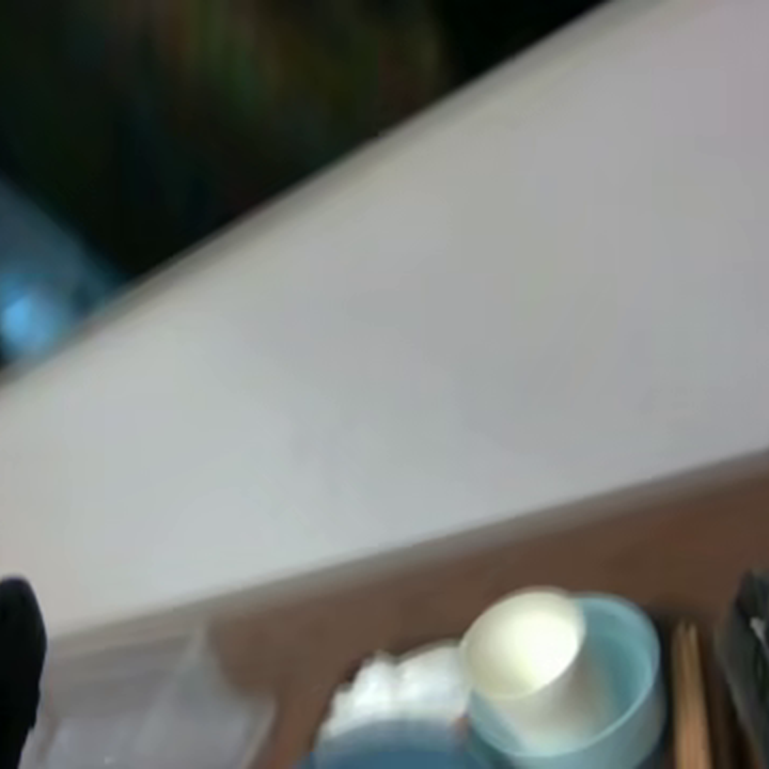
**Question:** Which side of centre, right or left, is the only one the white cup @ x=528, y=663 is absent from?
**Answer:** left

**Question:** Viewed in portrait after an anticlockwise quarter-turn, does the light blue bowl @ x=622, y=637 lie toward the top or bottom?
**Answer:** top

**Question:** Hand placement for shoving the white cup @ x=528, y=663 toward the gripper: left or right side of it, from the camera's view?
**Answer:** right

